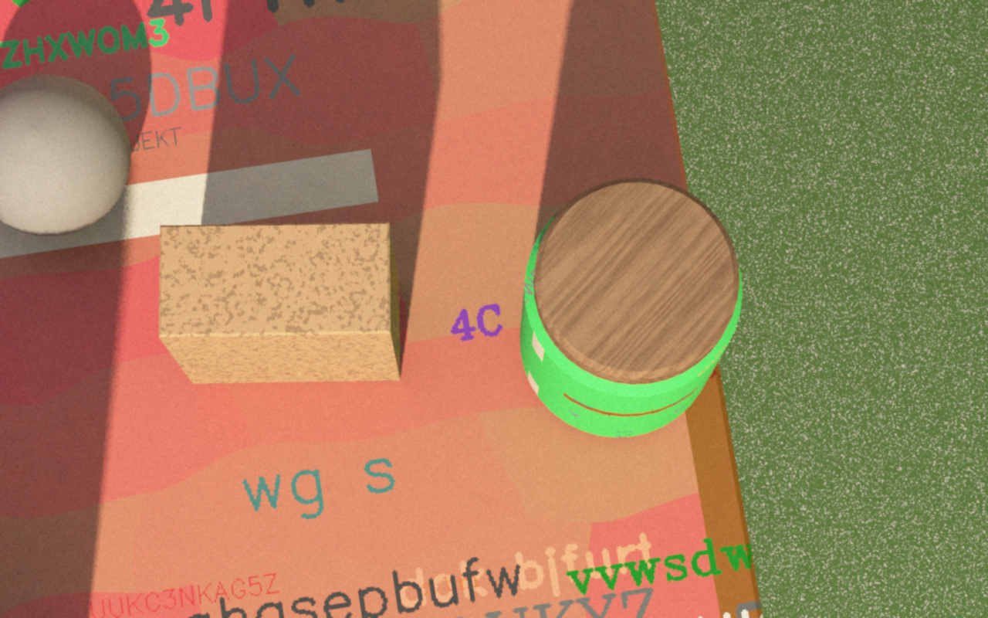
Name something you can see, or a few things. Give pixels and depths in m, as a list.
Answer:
- box (280, 302): 0.767 m
- jar (627, 306): 0.742 m

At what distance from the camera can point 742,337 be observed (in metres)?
1.64

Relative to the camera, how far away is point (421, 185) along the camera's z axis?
87.1 cm

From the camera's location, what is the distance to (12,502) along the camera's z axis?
2.783ft

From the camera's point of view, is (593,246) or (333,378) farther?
(333,378)

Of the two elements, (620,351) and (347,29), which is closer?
(620,351)

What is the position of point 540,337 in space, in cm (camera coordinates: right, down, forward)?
(1.5, 0.9, 76.0)

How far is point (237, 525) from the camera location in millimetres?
847

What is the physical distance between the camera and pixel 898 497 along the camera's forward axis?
1.62 metres

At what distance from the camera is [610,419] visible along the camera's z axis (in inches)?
31.78

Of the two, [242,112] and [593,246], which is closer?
[593,246]

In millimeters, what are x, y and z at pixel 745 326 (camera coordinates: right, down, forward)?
(171, 12, 1640)

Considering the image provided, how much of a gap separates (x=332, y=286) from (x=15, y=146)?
0.426 ft

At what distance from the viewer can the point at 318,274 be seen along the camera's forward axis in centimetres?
76.9

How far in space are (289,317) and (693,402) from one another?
166 millimetres

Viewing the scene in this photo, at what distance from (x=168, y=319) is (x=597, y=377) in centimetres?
13.8

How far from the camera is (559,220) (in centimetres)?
74.8

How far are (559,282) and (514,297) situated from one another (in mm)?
120
